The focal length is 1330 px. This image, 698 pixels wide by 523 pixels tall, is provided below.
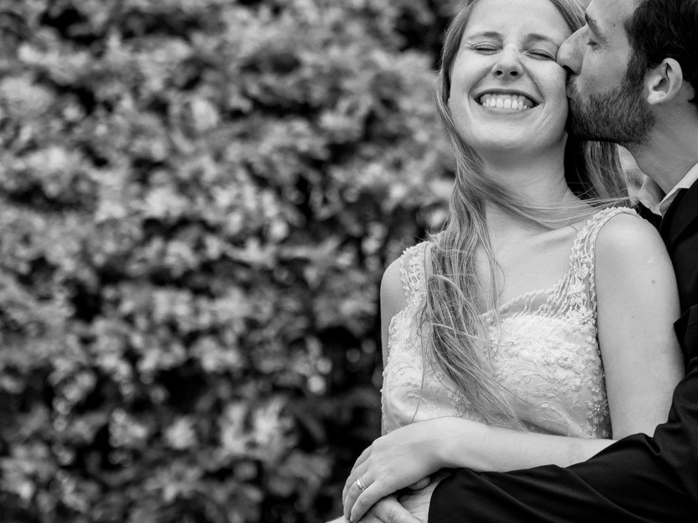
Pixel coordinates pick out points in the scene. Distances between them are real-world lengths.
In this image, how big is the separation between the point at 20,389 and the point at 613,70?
378cm

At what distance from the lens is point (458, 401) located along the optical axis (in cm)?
249

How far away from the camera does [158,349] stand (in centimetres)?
561

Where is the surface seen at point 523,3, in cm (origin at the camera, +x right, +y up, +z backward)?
(36, 54, -275)

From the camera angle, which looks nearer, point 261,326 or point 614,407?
point 614,407

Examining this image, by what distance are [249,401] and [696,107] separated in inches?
138

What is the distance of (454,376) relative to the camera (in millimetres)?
2468

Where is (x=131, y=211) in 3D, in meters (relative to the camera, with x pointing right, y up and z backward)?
(-0.89, 0.21, -5.66)

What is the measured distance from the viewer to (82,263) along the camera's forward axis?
5730mm

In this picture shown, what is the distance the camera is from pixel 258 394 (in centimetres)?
571

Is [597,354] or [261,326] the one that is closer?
[597,354]

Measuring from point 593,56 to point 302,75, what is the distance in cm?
331

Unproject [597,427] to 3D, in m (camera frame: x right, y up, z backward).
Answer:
(0.45, -0.30, -2.42)

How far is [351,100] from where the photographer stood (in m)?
5.71

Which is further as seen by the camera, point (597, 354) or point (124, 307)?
point (124, 307)

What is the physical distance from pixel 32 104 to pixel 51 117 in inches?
4.1

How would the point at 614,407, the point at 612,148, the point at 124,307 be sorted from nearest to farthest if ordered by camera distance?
1. the point at 614,407
2. the point at 612,148
3. the point at 124,307

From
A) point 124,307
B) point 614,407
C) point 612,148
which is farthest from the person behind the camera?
point 124,307

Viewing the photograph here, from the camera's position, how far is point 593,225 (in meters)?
2.50

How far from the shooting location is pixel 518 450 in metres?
2.30

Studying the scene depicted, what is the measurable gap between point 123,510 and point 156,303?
0.90 metres

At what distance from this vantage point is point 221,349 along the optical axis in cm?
561

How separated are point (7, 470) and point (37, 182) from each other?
1.20 metres
